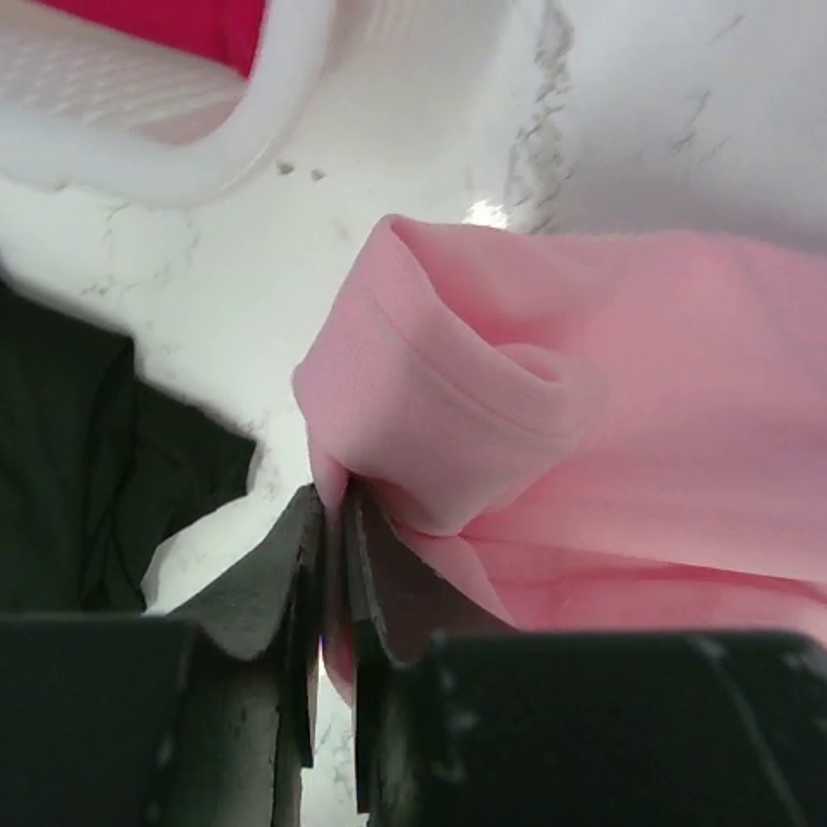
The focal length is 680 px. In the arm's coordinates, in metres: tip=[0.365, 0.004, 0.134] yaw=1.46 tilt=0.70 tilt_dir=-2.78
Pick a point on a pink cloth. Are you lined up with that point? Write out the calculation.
Pink cloth: at (619, 431)
Spot straight below the gripper: (449, 386)
Gap right in the picture ≈ 0.060 m
Gap up in the picture ≈ -0.007 m
Picture right, in the arm's axes = (cos(yaw), sin(yaw)) = (cos(1.46), sin(1.46)) = (0.111, 0.994)
Picture up, in the arm's axes = (-sin(yaw), cos(yaw)) = (-0.994, 0.111)
Move = gap right × picture right + gap up × picture up = 0.060 × (0.111, 0.994) + (-0.007) × (-0.994, 0.111) = (0.014, 0.059) m
New position = tip + move = (0.365, 0.004) + (0.014, 0.059) = (0.379, 0.063) m
Length of the move = √(0.014² + 0.059²) = 0.061 m
Lined up (within 0.02 m)? 0.061 ≥ 0.02, so no
